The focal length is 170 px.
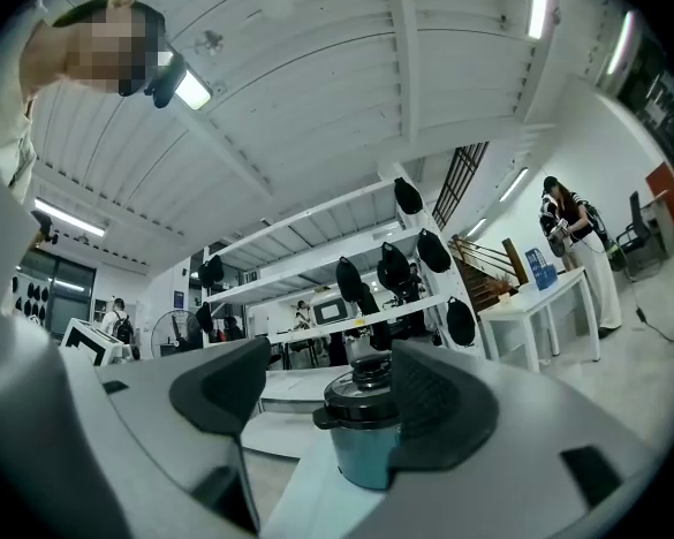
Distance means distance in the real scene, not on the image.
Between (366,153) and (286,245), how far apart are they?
5.006ft

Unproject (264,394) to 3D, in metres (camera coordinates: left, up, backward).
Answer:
(0.486, -0.877, -1.017)

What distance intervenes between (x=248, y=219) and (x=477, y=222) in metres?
6.357

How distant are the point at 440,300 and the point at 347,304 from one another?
60.4 cm

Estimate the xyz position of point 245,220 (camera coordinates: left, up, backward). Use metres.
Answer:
(1.368, 0.730, -2.363)

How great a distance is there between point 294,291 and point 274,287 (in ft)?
1.244

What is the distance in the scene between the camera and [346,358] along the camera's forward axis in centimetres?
247.4

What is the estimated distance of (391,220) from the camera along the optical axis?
66.87 inches

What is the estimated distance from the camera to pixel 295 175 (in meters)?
2.101

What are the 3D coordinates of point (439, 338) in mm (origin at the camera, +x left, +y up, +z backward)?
(-1011, -682, -1553)

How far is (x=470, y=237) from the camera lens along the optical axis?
193.79 inches

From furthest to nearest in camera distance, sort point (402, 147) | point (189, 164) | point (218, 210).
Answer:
point (218, 210) → point (402, 147) → point (189, 164)

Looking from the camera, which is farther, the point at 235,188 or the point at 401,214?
the point at 235,188

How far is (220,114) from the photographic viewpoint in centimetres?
106.2

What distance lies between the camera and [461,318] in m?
0.776

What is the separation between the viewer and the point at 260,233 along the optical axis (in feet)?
4.479

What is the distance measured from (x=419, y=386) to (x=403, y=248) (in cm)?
127.5

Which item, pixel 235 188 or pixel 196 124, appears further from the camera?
pixel 235 188

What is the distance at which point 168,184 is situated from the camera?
1486 mm

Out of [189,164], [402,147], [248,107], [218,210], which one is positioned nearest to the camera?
[248,107]

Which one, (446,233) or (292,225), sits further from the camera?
(446,233)

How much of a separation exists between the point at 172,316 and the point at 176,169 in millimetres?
1722

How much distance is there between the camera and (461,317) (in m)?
0.778
